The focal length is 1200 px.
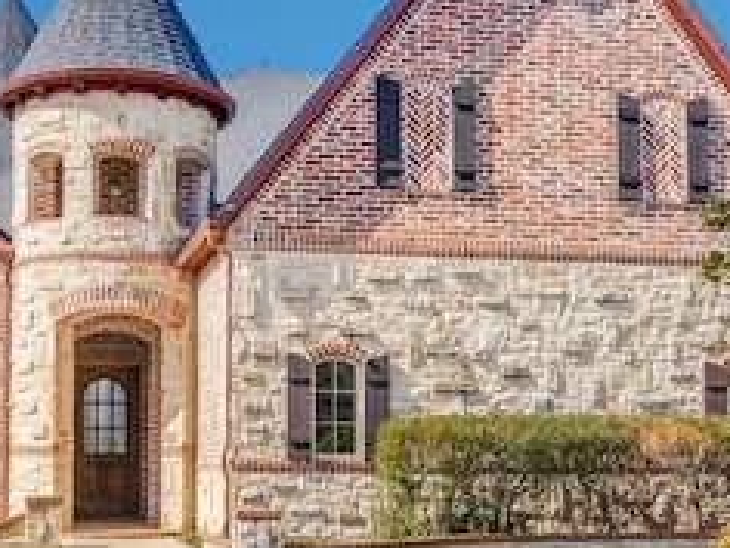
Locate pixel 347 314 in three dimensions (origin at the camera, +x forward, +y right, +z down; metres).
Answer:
(14.68, -0.22, 0.50)

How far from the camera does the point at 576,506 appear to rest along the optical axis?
13.2m

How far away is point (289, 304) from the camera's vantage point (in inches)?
572

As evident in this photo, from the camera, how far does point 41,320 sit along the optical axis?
16221 millimetres

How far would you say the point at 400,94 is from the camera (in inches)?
602

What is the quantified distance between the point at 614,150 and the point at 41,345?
8021mm

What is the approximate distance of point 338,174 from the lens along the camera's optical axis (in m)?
14.9

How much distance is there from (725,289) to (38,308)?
30.1ft

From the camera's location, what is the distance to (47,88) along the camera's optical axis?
16.5 metres

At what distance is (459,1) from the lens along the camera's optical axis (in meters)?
15.7

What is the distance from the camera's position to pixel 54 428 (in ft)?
52.7

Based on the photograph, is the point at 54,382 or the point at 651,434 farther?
the point at 54,382

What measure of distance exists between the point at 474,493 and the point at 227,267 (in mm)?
4153

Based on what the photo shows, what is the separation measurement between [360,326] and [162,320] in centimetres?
326

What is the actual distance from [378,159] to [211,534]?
5.13 m

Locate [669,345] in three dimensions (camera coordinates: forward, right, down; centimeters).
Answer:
(1563, 390, 94)

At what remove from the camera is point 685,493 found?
44.7 ft

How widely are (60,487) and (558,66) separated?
859cm

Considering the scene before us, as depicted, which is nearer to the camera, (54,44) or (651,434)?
(651,434)

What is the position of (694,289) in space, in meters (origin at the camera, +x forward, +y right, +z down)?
(15.83, 4.24, 0.23)
